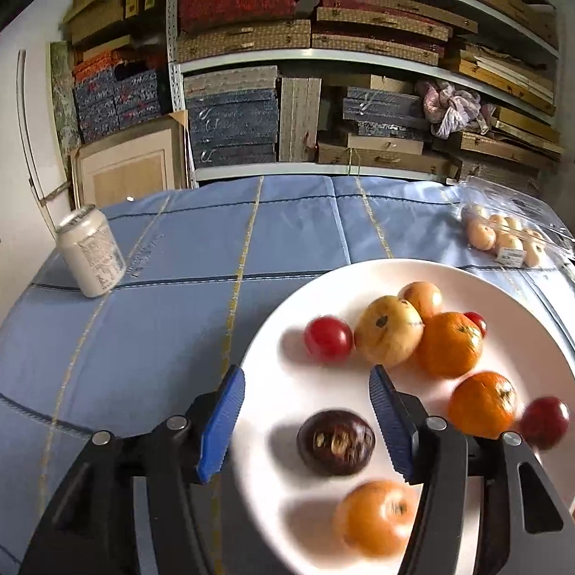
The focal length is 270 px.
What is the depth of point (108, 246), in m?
0.225
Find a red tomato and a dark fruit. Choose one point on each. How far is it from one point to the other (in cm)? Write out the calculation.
Red tomato: at (329, 339), depth: about 17.1 cm
Dark fruit: at (335, 442), depth: about 12.5 cm
Difference in the image plane: about 4.8 cm
Depth difference = 17.1 - 12.5 = 4.6 cm
Distance = sqrt(difference in the image plane^2 + depth difference^2) = sqrt(4.8^2 + 4.6^2) = 6.6 cm
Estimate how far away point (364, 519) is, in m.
0.086
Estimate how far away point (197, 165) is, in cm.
104.1
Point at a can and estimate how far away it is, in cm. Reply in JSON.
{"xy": [91, 252], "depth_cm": 20.5}
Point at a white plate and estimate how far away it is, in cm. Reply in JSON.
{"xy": [395, 268], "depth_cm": 22.2}
